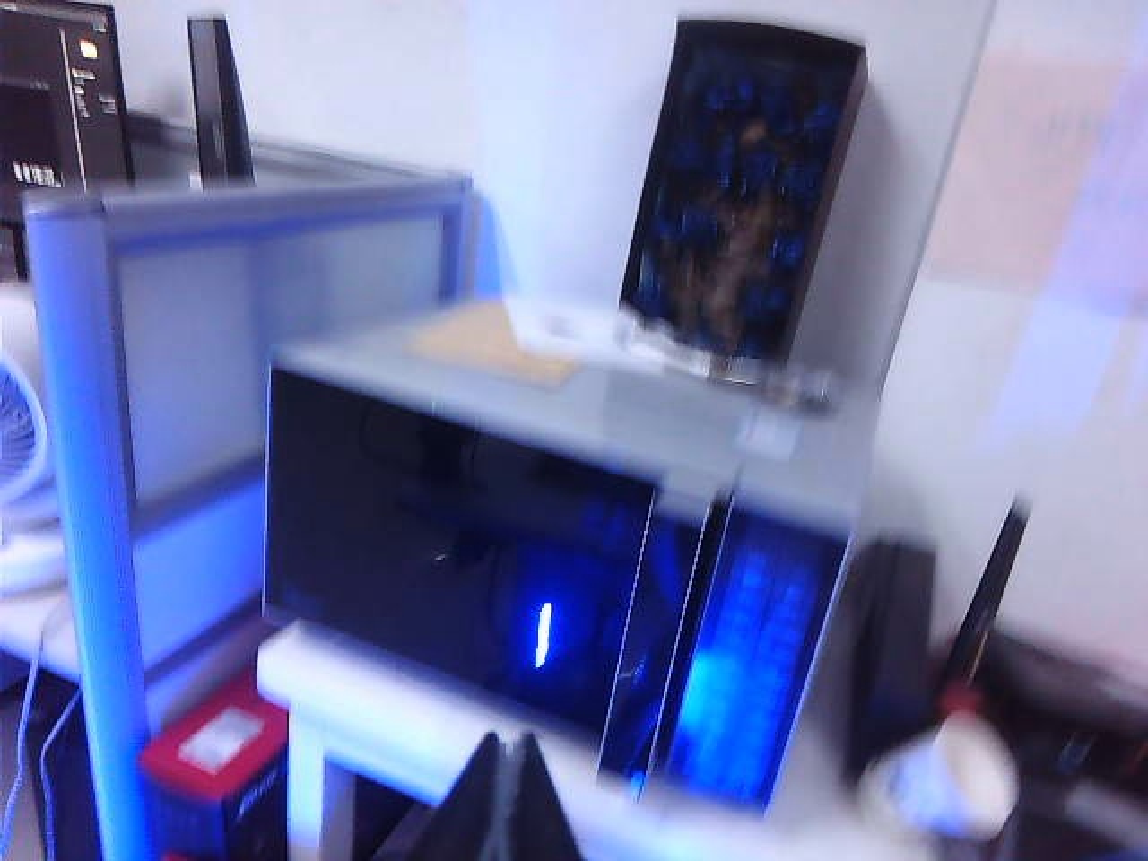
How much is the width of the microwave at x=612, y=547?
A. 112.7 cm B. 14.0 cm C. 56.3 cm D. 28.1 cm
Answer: D
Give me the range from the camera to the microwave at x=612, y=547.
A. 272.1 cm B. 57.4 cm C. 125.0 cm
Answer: B
